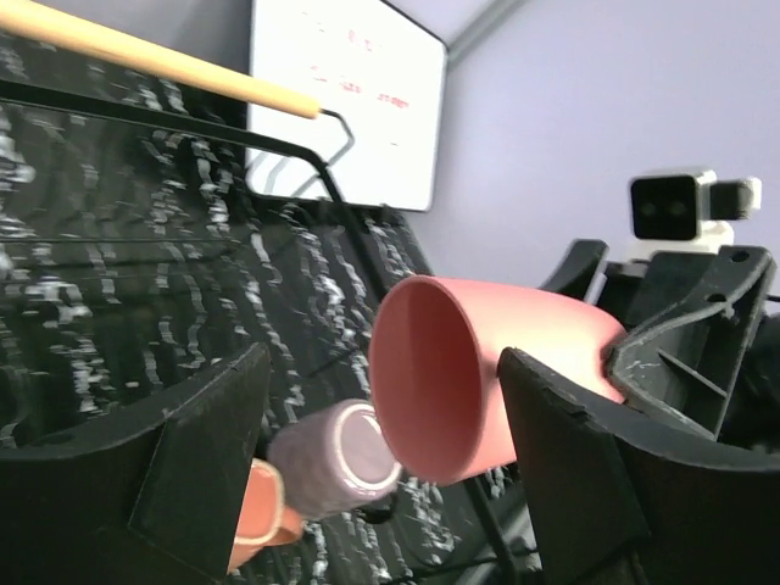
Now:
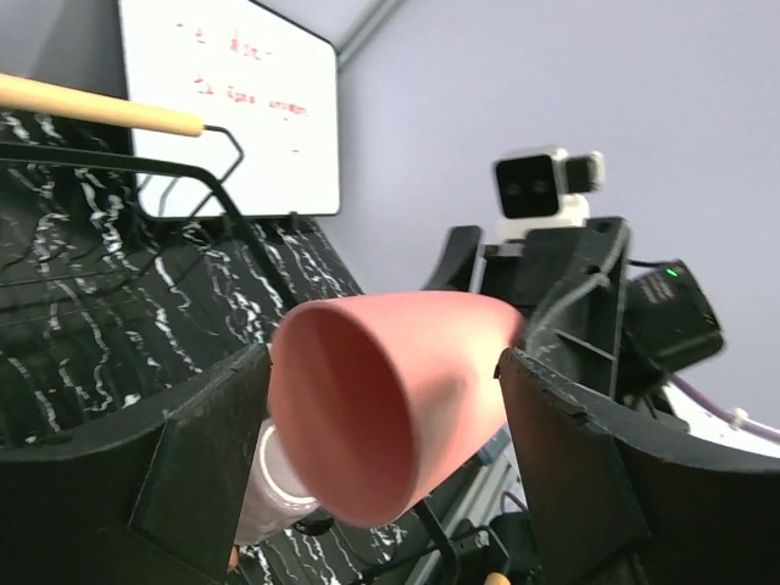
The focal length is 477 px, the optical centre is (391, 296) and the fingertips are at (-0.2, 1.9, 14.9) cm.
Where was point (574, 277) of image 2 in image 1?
[692, 302]
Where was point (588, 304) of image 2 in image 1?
[707, 334]
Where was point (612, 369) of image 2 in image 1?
[723, 405]
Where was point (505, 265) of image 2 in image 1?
[626, 284]
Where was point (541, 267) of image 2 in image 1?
[662, 289]
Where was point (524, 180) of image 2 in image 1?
[661, 201]
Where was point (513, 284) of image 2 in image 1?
[630, 303]
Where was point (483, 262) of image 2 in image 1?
[603, 278]
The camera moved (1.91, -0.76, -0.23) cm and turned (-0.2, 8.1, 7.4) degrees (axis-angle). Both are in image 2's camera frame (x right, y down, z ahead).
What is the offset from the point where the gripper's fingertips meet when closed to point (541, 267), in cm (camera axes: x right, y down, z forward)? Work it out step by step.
Match in image 1: (662, 289)
Lens distortion: small
Without the rotation = (662, 289) rotated by (0.2, -8.1, -7.4) degrees = (576, 259)
Disparity in x = 576 - 541 = 35 px
Pixels from centre = 576 - 391 = 185 px
Depth = (focal length × move right - pixels from centre × move ahead) / disparity = (477 × 1.91 - 185 × (-0.23)) / 35 = (911.07 - (-42.55)) / 35 = 953.62 / 35 = 27.2 cm
Right of the camera = (x - centre x) × depth / focal length = (541 - 391) × 27.2 / 477 = 8.6 cm
Down from the camera = (y - centre y) × depth / focal length = (267 - 296) × 27.2 / 477 = -1.7 cm
From the fingertips = (right, down, depth) - fingertips = (8.6, -1.7, 27.2) - (-0.2, 1.9, 14.9) = (8.8, -3.6, 12.3) cm
Between the fingers? no
